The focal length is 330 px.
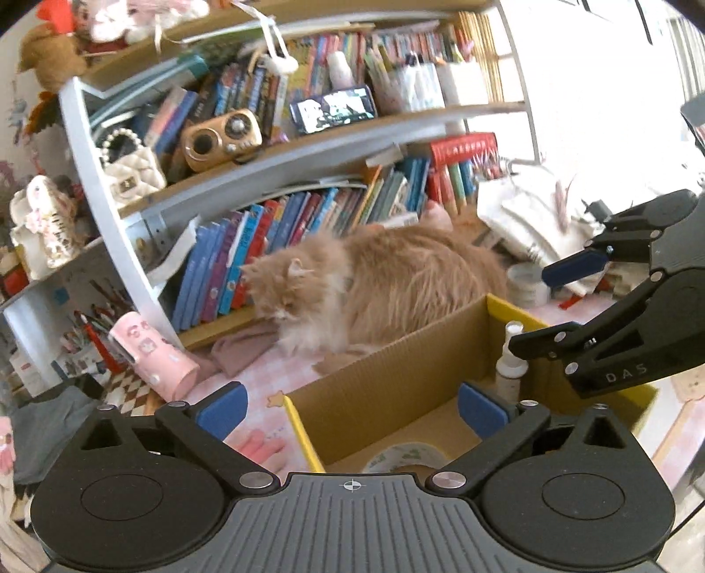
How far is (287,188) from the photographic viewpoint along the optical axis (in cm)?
65.0

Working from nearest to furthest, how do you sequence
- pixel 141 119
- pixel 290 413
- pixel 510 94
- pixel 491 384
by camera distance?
pixel 290 413 → pixel 491 384 → pixel 141 119 → pixel 510 94

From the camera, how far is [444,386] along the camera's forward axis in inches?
14.11

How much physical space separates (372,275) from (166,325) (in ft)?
1.282

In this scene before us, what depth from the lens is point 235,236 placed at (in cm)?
61.6

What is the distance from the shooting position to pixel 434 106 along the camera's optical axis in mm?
554

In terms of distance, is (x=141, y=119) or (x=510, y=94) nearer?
(x=141, y=119)

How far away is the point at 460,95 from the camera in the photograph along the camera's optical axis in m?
0.558

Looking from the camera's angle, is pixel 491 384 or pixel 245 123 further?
pixel 245 123

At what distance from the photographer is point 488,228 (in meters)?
0.616

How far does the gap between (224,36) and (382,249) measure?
452 mm

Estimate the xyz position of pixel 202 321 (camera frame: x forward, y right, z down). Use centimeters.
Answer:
(66.0, -32.9, 3.8)

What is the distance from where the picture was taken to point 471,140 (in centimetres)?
73.0

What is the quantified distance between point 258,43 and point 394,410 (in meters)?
0.634

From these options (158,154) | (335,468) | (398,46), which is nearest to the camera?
(335,468)

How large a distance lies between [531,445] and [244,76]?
2.271ft

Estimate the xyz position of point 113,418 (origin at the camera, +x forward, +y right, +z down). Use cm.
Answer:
(7.2, -6.9, 3.3)

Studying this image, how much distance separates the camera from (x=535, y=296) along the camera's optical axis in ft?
1.546

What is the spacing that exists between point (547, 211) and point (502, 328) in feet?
1.158

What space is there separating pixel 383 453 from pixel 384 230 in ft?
1.228

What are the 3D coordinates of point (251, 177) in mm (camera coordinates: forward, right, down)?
(735, -251, -306)

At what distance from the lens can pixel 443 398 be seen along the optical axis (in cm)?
36.8

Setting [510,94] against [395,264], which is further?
[510,94]
